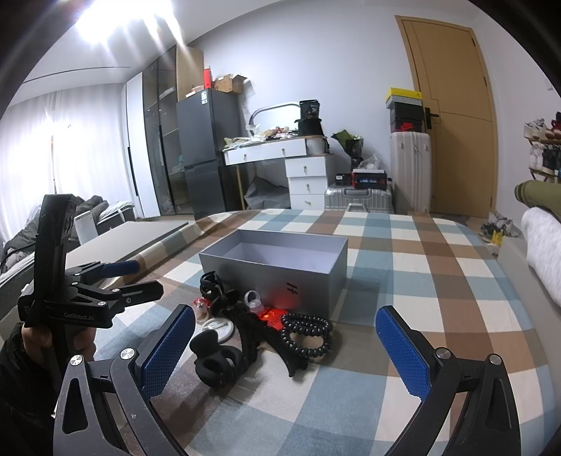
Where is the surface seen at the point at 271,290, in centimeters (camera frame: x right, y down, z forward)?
(-1.8, 5.5, 24.9)

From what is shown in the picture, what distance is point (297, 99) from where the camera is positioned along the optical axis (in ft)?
6.029

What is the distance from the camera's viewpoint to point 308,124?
1569 mm

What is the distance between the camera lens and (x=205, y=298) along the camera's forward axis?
26.3cm

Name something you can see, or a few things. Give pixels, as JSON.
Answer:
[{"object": "coil tie", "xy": [309, 333]}]

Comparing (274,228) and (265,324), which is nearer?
(265,324)

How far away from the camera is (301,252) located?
32.7cm

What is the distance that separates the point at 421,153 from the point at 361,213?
114.4 cm

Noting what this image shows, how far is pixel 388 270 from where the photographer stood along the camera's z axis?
1.013ft

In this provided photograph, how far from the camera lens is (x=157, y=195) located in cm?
261.6

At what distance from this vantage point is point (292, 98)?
1.850m

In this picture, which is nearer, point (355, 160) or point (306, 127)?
point (306, 127)

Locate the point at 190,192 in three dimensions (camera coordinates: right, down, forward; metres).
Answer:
(-1.085, -0.582, 2.215)

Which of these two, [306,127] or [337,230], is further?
[306,127]

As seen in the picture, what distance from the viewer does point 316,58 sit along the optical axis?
156.8 centimetres

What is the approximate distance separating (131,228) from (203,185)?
168.0cm

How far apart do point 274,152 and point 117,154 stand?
8.763 feet

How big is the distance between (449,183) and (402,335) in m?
2.239
